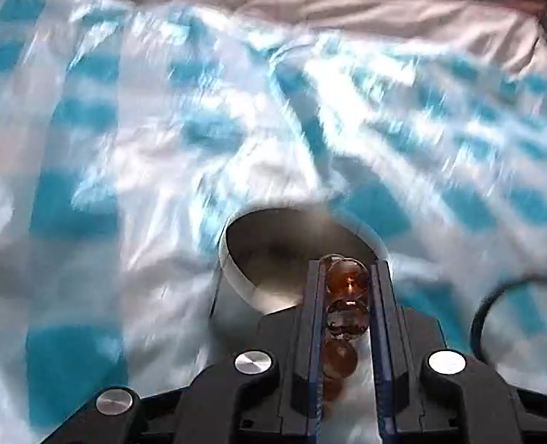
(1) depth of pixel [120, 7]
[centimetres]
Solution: Approximately 51.8 centimetres
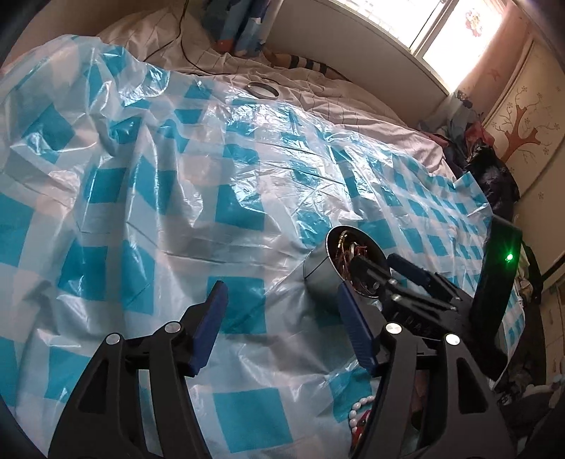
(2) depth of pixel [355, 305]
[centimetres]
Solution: Approximately 9.5 centimetres
